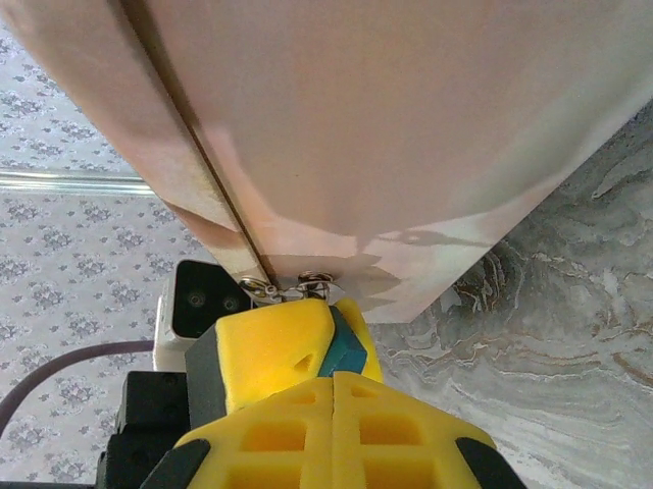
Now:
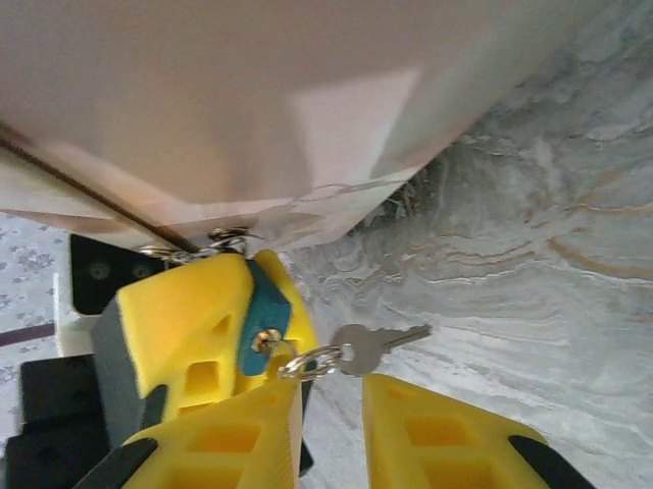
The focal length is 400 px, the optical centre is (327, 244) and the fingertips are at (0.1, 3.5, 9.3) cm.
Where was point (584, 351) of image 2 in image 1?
[645, 459]
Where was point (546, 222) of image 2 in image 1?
[611, 338]
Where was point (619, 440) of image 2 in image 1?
out of view
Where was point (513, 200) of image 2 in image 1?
[582, 314]
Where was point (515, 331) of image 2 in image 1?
[580, 430]
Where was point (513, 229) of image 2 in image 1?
[581, 339]
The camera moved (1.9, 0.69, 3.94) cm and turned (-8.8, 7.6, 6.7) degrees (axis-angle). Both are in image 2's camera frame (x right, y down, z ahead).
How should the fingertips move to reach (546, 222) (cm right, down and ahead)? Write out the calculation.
Match in image 1: (611, 338)
Lens distortion: small, but the shift is too small to rely on once the turn is undone
Depth ≈ 12.3 cm
Right of the camera = (x - centre x) * depth / focal length = (546 - 327) * 12.3 / 400 = 6.7 cm
Down from the camera = (y - centre y) * depth / focal length = (222 - 244) * 12.3 / 400 = -0.7 cm
From the fingertips = (right, down, depth) - fingertips = (6.7, -0.7, 12.3) - (0.1, 3.5, 9.3) = (6.6, -4.2, 3.0) cm
Between the fingers? no
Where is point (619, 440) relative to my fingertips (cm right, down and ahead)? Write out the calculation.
Match in image 1: out of view, so can't triangulate
Depth ≈ 11.4 cm
Right of the camera = (x - centre x) * depth / focal length = (619 - 327) * 11.4 / 400 = 8.3 cm
Down from the camera = (y - centre y) * depth / focal length = (440 - 244) * 11.4 / 400 = 5.6 cm
From the fingertips = (right, down, depth) - fingertips = (8.3, 5.6, 11.4) - (0.1, 3.5, 9.3) = (8.2, 2.1, 2.1) cm
Between the fingers? no
